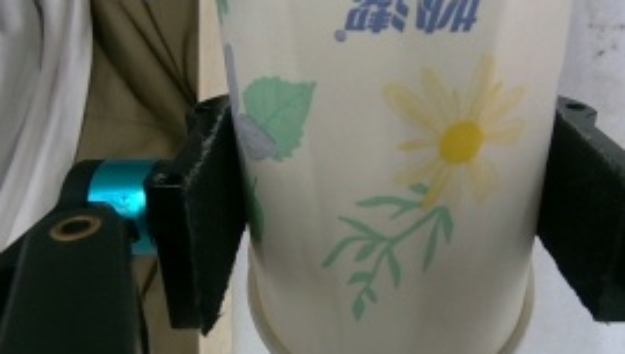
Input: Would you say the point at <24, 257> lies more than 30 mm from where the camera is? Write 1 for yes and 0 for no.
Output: 1
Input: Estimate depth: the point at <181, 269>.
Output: 7.7 cm
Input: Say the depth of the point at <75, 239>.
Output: 6.7 cm
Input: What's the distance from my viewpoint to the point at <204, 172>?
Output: 8.0 cm
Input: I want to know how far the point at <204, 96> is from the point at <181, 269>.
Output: 13.4 cm
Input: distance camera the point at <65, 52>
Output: 27.9 cm
